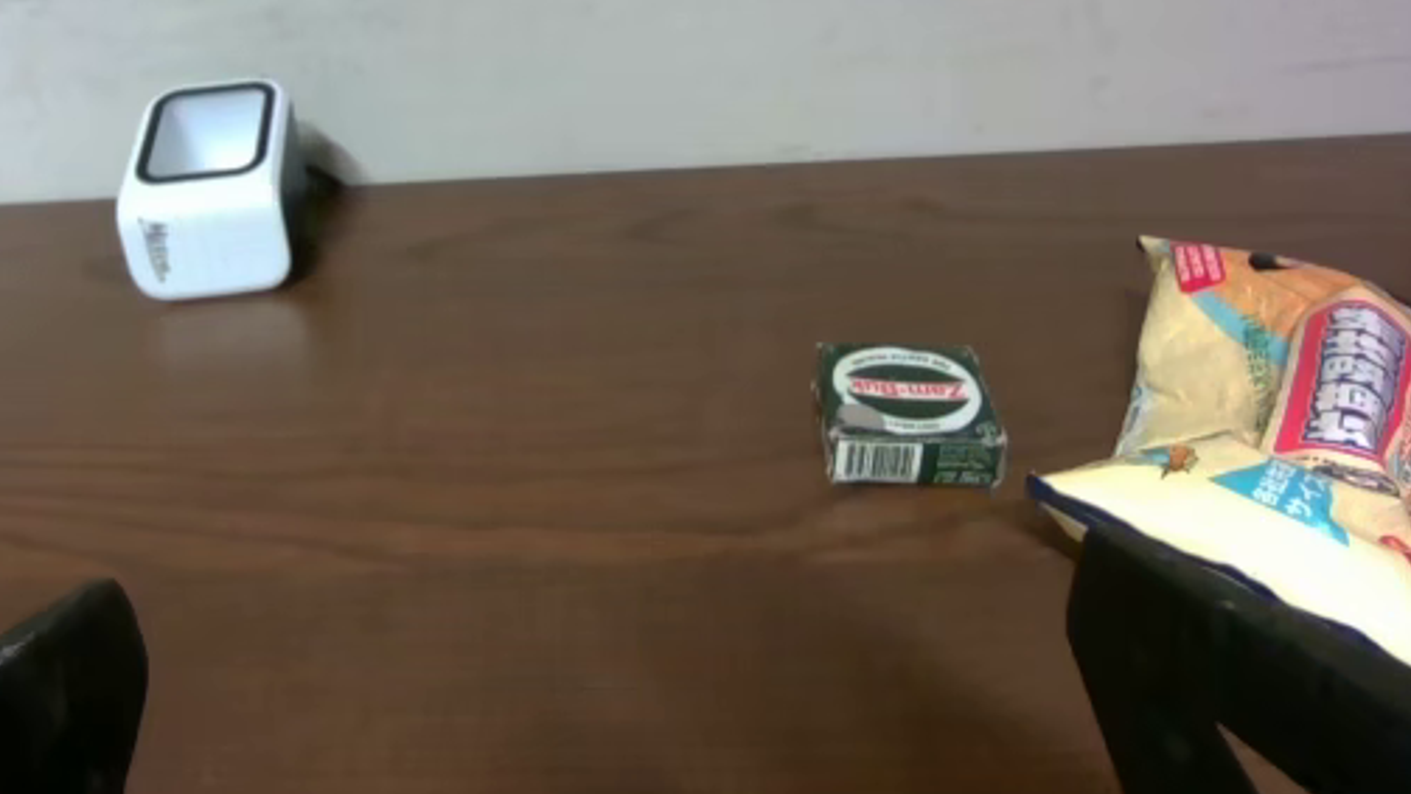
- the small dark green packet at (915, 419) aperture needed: 6.4 centimetres
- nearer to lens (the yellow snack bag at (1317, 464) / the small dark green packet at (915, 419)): the yellow snack bag
